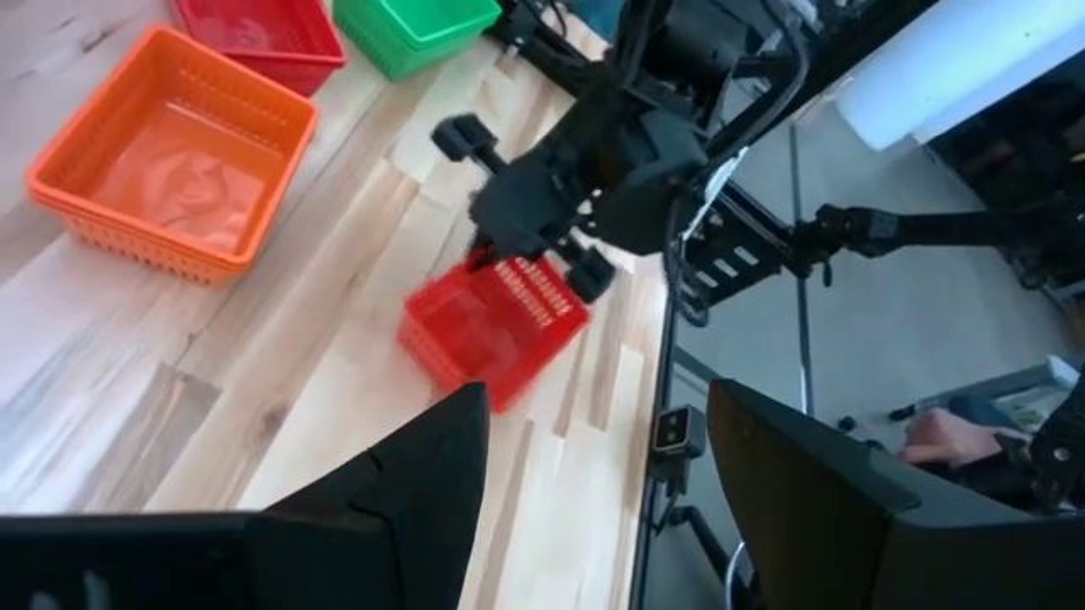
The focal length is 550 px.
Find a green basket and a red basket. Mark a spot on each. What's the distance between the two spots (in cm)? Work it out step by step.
Green basket: pixel (409, 33), depth ≈ 52.7 cm
Red basket: pixel (492, 321), depth ≈ 50.8 cm
Difference in the image plane ≈ 29.0 cm
Depth difference = 52.7 - 50.8 = 1.9 cm
Distance = √(difference in the image plane² + depth difference²) = √(29.0² + 1.9²) = 29.1 cm
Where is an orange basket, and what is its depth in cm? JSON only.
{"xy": [160, 175], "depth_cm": 39.6}
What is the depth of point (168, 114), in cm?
40.7
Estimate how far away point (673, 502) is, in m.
0.538
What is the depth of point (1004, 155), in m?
4.678
